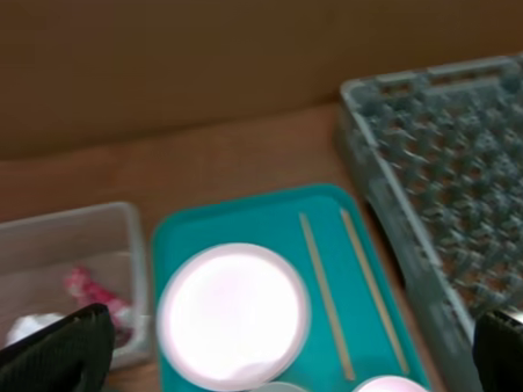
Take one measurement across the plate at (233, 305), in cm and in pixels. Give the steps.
Physical size ~ 18.8 cm
Edges: (157, 317), (309, 317)
Apparent size = 309 - 157 = 152 px
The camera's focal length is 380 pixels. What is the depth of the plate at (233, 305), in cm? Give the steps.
Distance from the camera = focal length * physical size / apparent size = 380 * 18.8 / 152 = 47.0 cm
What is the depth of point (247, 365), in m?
0.454
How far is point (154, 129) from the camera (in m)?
0.645
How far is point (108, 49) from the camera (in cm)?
50.4
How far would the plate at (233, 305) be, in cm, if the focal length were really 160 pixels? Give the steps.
Distance from the camera = focal length * physical size / apparent size = 160 * 18.8 / 152 = 19.8 cm
